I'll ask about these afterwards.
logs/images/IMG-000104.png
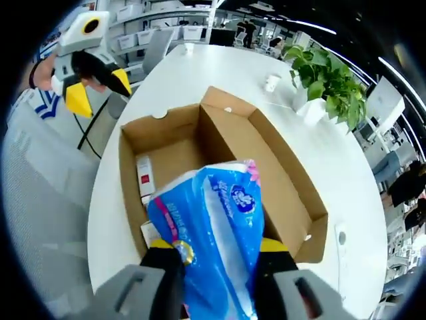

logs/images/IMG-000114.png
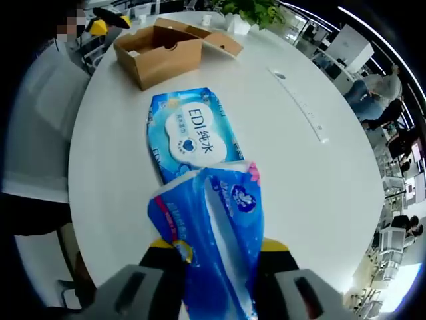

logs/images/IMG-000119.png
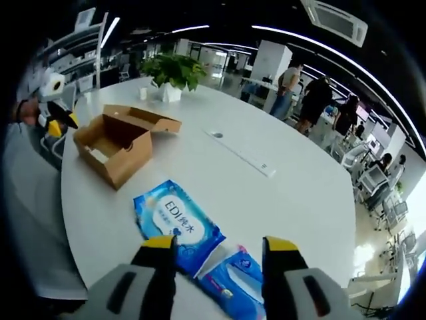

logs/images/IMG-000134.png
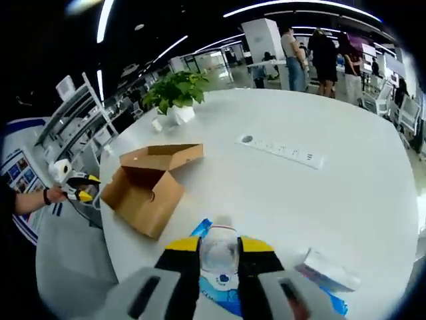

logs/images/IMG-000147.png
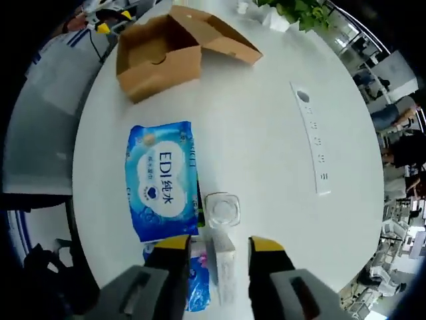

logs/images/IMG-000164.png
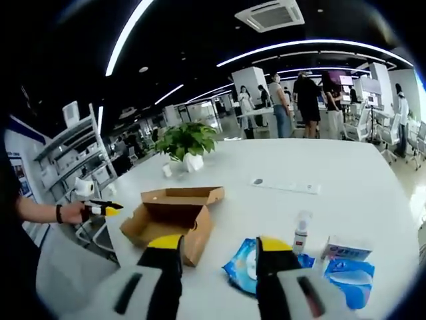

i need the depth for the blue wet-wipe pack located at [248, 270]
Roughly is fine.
roughly 23 cm
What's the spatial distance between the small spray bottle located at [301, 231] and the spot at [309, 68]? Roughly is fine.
roughly 635 cm
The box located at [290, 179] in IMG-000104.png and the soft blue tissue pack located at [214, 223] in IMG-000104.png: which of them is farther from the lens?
the box
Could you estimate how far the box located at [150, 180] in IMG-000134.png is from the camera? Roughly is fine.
roughly 42 cm
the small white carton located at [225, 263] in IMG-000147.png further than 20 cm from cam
no
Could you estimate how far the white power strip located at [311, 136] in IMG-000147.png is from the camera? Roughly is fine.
roughly 27 cm
